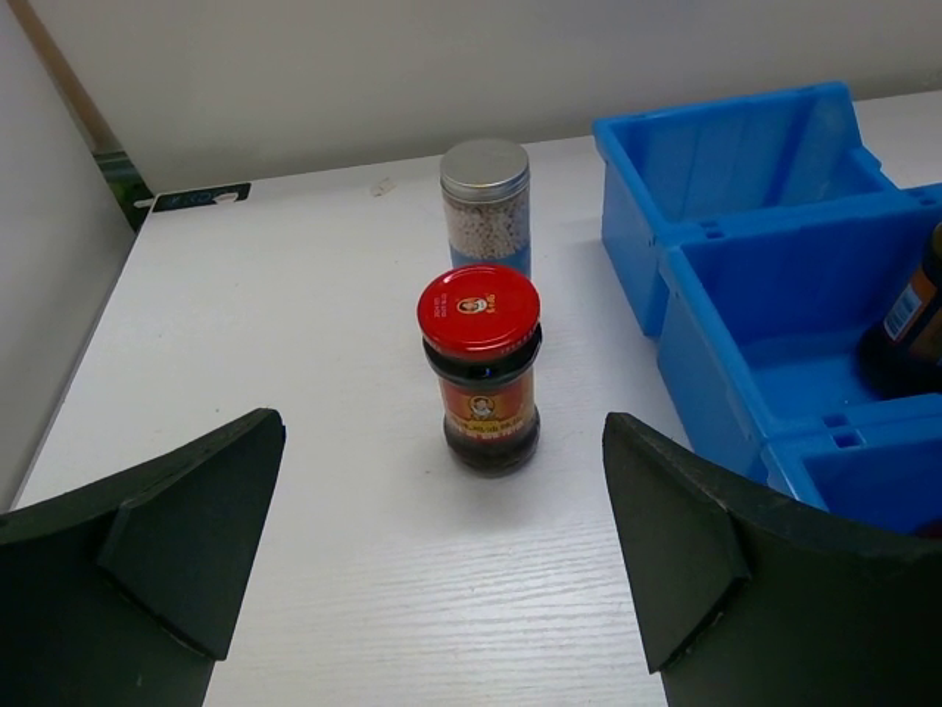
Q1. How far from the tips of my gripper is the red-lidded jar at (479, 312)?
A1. Approximately 16.2 centimeters.

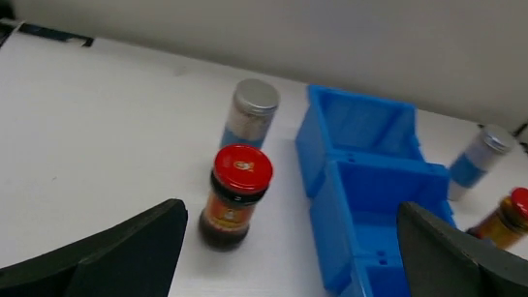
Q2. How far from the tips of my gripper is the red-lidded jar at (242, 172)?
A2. Approximately 26.5 centimeters.

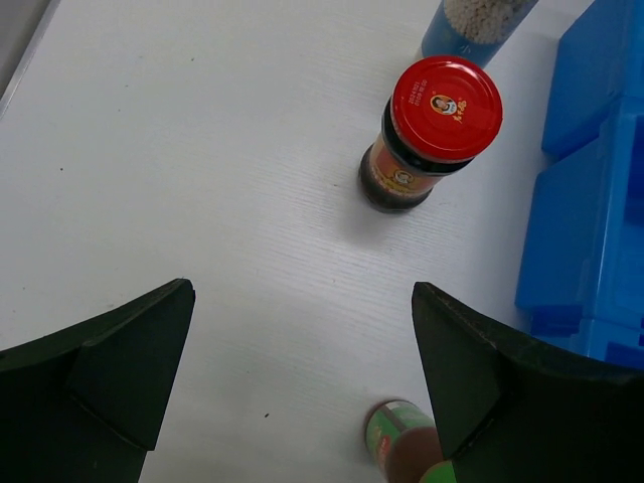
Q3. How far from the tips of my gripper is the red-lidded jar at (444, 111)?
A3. Approximately 14.7 centimeters.

